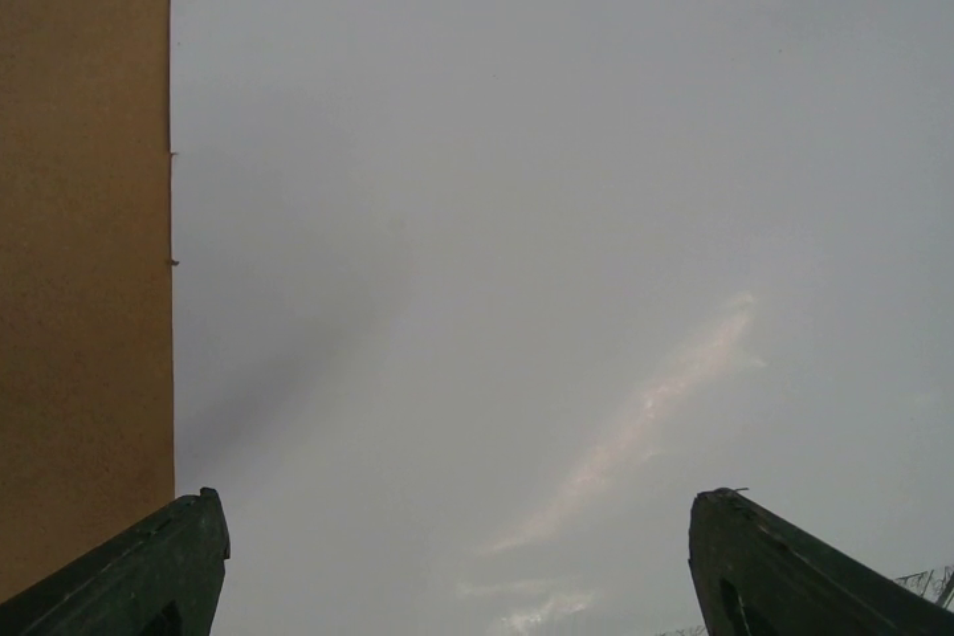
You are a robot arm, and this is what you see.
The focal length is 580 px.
Q1. I'd like the distance from the camera to the brown board @ (27, 331). [inches]
A1. 6.4 inches.

Q2. what sideways move puts the gripper in line with the brown board @ (27, 331) in inches?
A2. Left: 4.9 inches.

